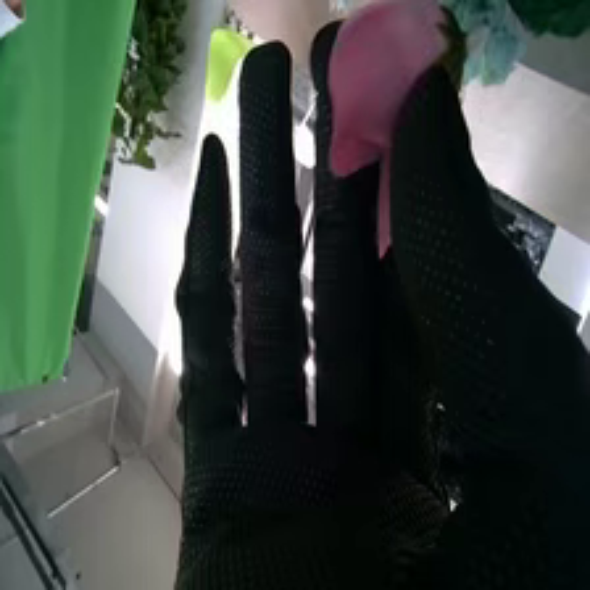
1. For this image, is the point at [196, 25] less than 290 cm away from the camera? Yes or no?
yes
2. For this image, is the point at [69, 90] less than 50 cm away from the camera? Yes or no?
no
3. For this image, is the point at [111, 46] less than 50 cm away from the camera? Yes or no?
no
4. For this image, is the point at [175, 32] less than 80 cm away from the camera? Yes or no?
no
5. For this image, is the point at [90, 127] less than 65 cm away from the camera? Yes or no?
no
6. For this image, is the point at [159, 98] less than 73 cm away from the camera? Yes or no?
no
